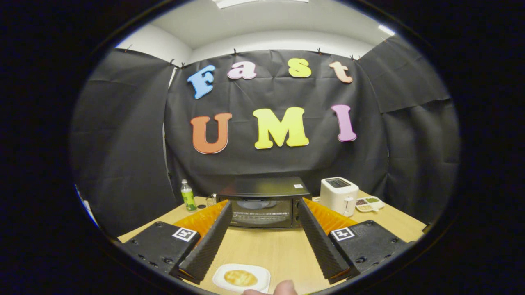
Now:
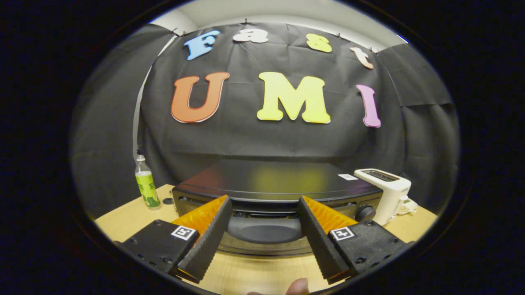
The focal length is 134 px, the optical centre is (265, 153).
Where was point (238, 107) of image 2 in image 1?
[242, 140]
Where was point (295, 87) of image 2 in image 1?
[280, 120]
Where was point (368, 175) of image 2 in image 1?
[327, 183]
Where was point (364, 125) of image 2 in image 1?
[339, 140]
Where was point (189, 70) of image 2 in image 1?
[199, 109]
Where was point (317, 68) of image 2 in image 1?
[298, 96]
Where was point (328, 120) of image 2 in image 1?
[307, 142]
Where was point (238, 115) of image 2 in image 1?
[242, 146]
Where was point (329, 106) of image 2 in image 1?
[307, 130]
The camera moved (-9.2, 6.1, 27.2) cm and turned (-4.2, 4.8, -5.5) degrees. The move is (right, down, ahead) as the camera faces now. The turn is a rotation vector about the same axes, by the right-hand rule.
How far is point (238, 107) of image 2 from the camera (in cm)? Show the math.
Same point in image 1: (242, 140)
Lens distortion: too large to triangulate
Depth by eye ≈ 54.8 cm
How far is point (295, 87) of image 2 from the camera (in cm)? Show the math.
Same point in image 1: (280, 120)
Lens distortion: too large to triangulate
Depth by eye ≈ 57.2 cm
